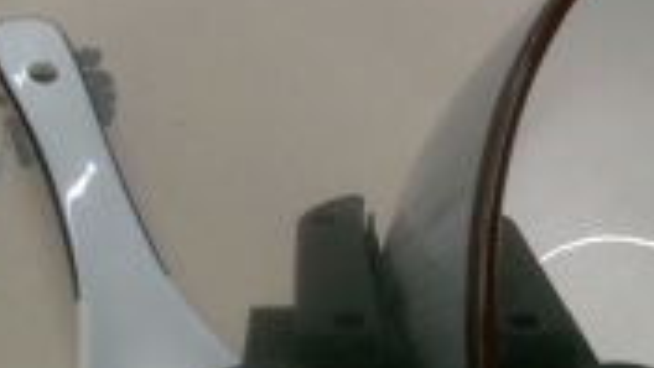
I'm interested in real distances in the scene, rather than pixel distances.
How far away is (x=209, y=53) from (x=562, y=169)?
93mm

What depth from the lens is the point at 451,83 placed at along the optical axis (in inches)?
8.97

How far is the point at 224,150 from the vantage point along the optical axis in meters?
0.191

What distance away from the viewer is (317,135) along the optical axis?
0.667 ft

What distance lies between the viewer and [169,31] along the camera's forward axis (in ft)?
0.650

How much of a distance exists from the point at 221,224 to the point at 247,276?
0.013 meters

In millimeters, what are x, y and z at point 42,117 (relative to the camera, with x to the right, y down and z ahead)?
(-58, -13, 164)

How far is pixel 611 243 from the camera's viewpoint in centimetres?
16.1

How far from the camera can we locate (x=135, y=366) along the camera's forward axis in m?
0.160

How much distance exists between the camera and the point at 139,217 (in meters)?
0.166

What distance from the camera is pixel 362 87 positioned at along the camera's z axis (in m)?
0.215

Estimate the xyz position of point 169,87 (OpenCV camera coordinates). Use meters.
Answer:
(-0.038, -0.023, 0.192)

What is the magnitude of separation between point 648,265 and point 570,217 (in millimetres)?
20

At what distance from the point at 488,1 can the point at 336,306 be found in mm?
185

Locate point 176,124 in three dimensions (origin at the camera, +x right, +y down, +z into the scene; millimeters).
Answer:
(-35, -14, 189)

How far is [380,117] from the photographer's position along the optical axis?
0.213m

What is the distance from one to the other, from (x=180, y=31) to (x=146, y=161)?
37 mm
